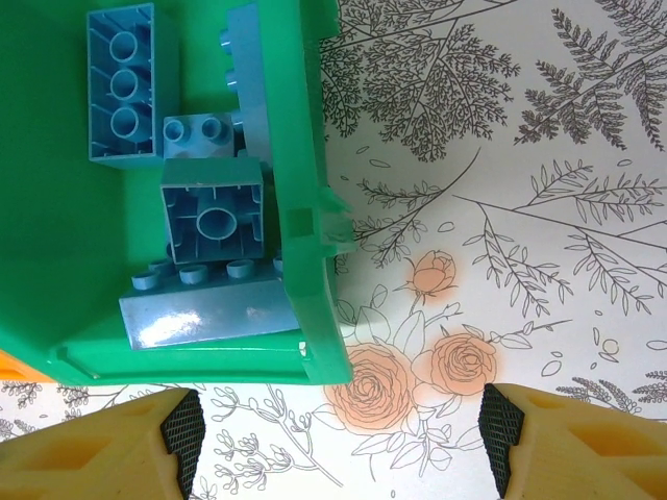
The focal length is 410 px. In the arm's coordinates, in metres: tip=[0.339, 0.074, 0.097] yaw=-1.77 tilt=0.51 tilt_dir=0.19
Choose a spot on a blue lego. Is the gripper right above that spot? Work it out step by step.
Blue lego: pixel (132, 41)
Going straight down, the gripper lands at: (379, 337)
Gap right in the picture ≈ -0.098 m
Gap up in the picture ≈ 0.128 m
Picture right, in the arm's axes = (cos(yaw), sin(yaw)) = (cos(-1.77), sin(-1.77)) = (-0.198, -0.980)
Picture up, in the arm's axes = (-sin(yaw), cos(yaw)) = (0.980, -0.198)
Move = gap right × picture right + gap up × picture up = -0.098 × (-0.198, -0.980) + 0.128 × (0.980, -0.198) = (0.145, 0.071) m
Goal = tip + move = (0.339, 0.074) + (0.145, 0.071) = (0.484, 0.145) m
Distance to move = √(0.145² + 0.071²) = 0.161 m
Lined up (within 0.02 m)? 0.161 ≥ 0.02, so no
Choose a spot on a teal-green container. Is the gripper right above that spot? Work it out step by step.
Teal-green container: pixel (81, 223)
Going straight down, the gripper lands at: (379, 337)
Gap right in the picture ≈ -0.116 m
Gap up in the picture ≈ 0.050 m
Picture right, in the arm's axes = (cos(yaw), sin(yaw)) = (cos(-1.77), sin(-1.77)) = (-0.198, -0.980)
Picture up, in the arm's axes = (-sin(yaw), cos(yaw)) = (0.980, -0.198)
Move = gap right × picture right + gap up × picture up = -0.116 × (-0.198, -0.980) + 0.050 × (0.980, -0.198) = (0.072, 0.104) m
Goal = tip + move = (0.339, 0.074) + (0.072, 0.104) = (0.411, 0.178) m
Distance to move = √(0.072² + 0.104²) = 0.126 m
Lined up (within 0.02 m)? 0.126 ≥ 0.02, so no
